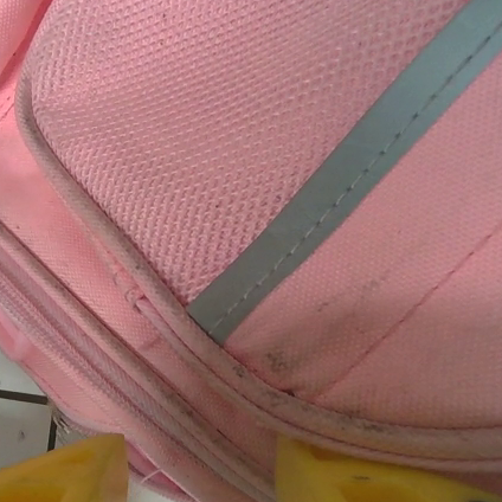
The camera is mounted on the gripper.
Am I, at my fingertips, closer than 9 centimeters to the bag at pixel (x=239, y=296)? -> Yes.
